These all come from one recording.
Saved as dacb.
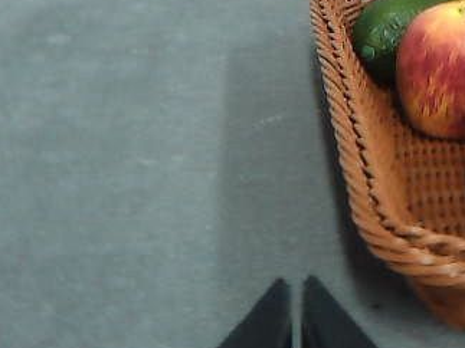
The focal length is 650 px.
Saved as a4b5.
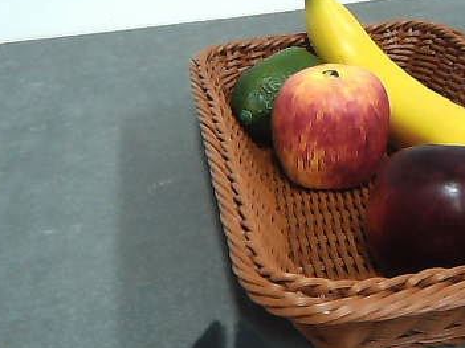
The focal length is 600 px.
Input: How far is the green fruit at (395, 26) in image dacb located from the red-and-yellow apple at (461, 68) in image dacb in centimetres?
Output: roughly 7.2 centimetres
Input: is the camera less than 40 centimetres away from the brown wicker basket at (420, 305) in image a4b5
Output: yes
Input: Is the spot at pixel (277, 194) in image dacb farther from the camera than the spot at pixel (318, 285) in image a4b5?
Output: yes
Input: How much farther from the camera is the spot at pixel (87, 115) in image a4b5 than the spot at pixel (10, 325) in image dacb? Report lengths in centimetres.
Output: 22.0 centimetres
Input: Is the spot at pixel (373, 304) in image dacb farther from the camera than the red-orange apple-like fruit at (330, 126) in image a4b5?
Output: no
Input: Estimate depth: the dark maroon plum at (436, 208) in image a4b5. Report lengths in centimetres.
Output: roughly 26.1 centimetres
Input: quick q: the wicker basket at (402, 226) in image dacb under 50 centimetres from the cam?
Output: yes
